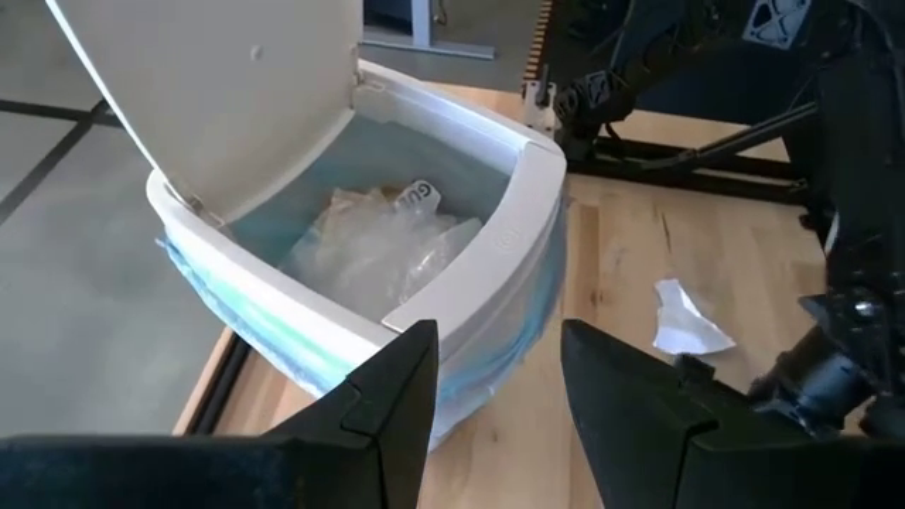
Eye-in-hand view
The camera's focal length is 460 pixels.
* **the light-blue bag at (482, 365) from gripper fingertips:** 157 millimetres
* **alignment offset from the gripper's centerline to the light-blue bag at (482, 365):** right by 5 millimetres, down by 91 millimetres
